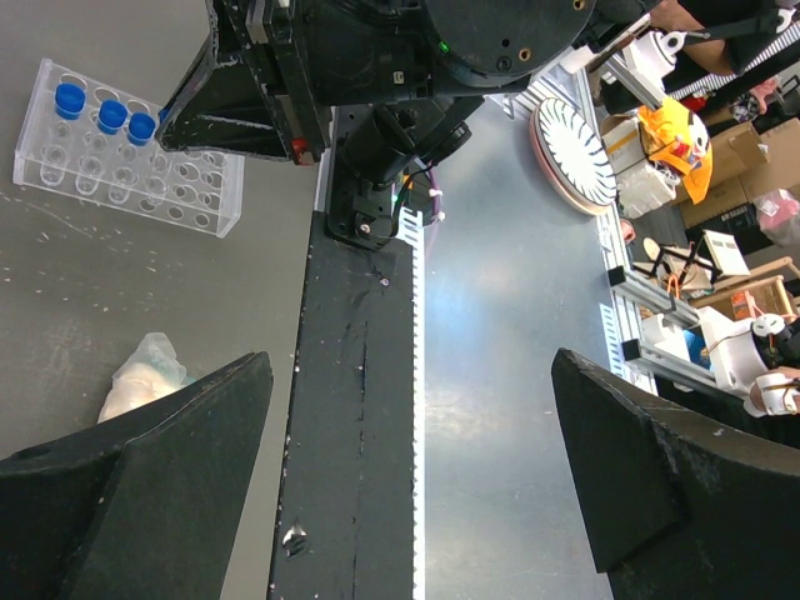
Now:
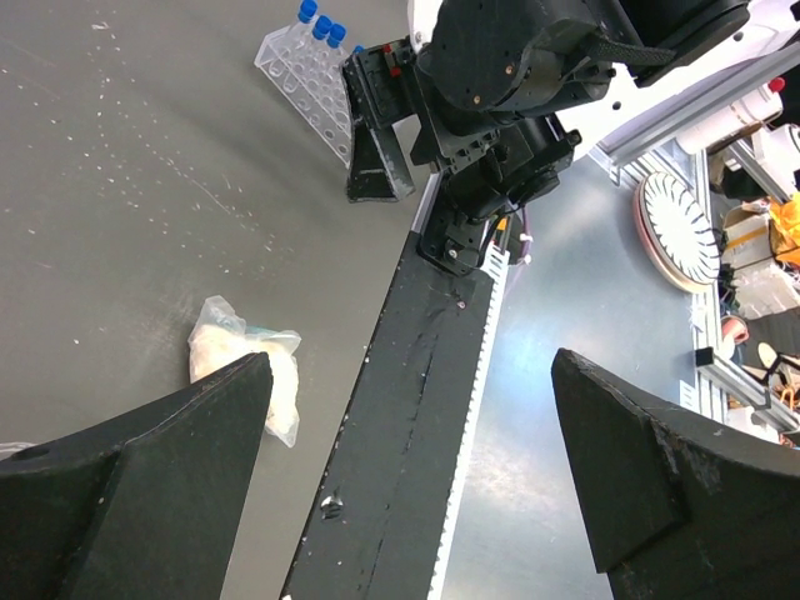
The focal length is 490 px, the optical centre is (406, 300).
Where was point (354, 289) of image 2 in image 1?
[265, 293]
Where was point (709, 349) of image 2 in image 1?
[619, 268]
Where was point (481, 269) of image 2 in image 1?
[397, 237]
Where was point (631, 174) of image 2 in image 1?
[523, 104]
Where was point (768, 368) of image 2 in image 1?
[654, 260]
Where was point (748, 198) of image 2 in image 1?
[625, 108]
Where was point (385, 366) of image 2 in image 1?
[318, 370]
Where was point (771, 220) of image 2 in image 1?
[640, 123]
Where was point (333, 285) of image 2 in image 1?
[240, 294]
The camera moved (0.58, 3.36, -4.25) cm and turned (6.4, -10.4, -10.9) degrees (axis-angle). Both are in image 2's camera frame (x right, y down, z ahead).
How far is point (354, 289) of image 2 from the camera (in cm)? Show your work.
In image 1: (265, 293)
Lens distortion: small
With the camera's turn undone = (265, 293) rotated by (-6.4, 10.4, 10.9) degrees = (355, 330)
Parallax in y = 330 - 289 = 41 px
Pixels from centre = 330 - 300 = 30 px
Depth = (focal length · move down - pixels from centre · move ahead) / parallax = (490 · 3.36 - 30 · (-4.25)) / 41 = (1646.4 - (-127.5)) / 41 = 1773.9 / 41 = 43.3 cm
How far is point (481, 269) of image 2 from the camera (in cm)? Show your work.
In image 1: (397, 237)
Lens distortion: small
With the camera's turn undone = (397, 237) rotated by (-6.4, 10.4, 10.9) degrees = (493, 299)
Parallax in y = 299 - 269 = 30 px
Pixels from centre = 299 - 300 = -1 px
Depth = (focal length · move down - pixels from centre · move ahead) / parallax = (490 · 3.36 - (-1) · (-4.25)) / 30 = (1646.4 - 4.25) / 30 = 1642.15 / 30 = 54.7 cm
